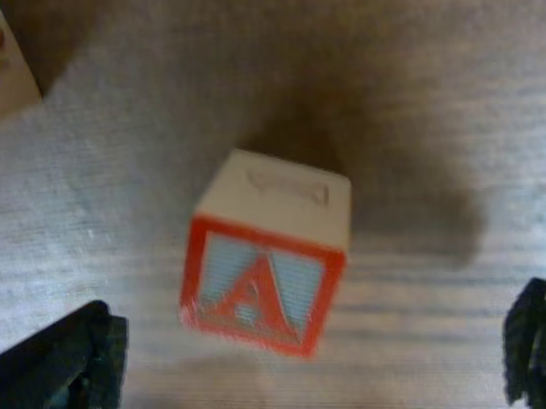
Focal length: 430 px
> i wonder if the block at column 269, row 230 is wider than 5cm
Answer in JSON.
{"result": false}
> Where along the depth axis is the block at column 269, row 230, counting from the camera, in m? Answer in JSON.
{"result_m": 0.078}
